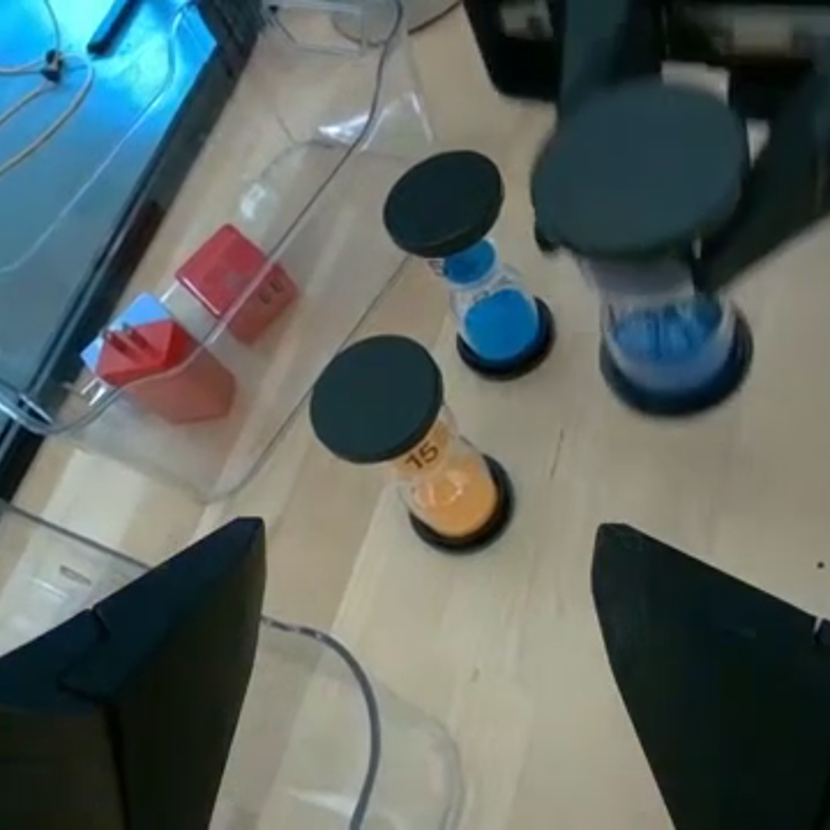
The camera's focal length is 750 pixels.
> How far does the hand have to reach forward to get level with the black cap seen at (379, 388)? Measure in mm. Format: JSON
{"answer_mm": 141}
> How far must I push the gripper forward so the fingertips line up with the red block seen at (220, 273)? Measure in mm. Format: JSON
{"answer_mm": 328}
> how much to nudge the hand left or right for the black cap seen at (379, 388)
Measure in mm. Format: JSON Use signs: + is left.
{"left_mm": 3}
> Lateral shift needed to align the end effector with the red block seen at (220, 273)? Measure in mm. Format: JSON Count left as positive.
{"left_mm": 89}
